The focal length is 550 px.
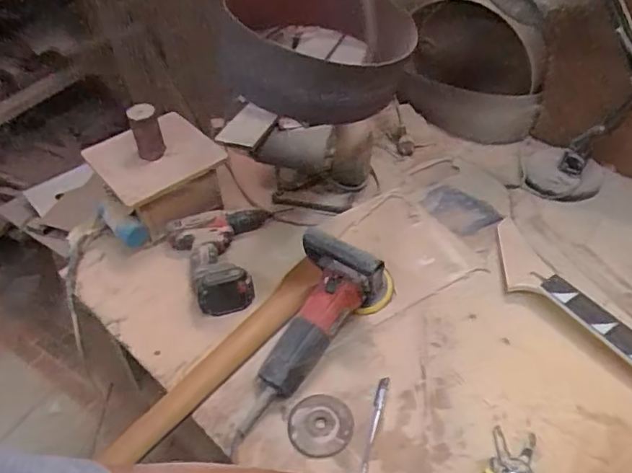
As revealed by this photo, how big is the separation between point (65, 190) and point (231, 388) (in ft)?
3.43

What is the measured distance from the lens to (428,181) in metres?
1.09

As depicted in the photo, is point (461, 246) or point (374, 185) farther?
point (374, 185)

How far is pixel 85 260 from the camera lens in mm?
1004

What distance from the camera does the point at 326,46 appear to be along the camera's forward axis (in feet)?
3.19

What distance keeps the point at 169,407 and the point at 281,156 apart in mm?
399

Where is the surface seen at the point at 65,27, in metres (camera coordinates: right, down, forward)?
(-0.811, -0.676, 1.777)

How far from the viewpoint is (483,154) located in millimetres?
1134

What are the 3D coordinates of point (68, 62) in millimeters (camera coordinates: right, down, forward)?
(-836, -588, 1853)

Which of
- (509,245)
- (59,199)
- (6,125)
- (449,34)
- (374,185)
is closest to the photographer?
(509,245)

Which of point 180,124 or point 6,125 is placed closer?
point 180,124

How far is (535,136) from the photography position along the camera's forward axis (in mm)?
1174

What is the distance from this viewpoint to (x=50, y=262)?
1877mm

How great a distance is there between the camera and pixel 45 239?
59.65 inches

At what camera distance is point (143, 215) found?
97.7 centimetres

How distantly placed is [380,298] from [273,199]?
0.34m

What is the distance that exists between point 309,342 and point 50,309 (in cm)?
138.6

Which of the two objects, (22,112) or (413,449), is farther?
(22,112)

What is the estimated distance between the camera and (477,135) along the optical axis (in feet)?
4.02

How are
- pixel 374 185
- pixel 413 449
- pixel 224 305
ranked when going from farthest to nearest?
pixel 374 185 → pixel 224 305 → pixel 413 449

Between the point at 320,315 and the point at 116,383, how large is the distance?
3.842 ft

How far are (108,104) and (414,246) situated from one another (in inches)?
56.20

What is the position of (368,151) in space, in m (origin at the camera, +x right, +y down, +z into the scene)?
(0.098, -0.158, 1.025)
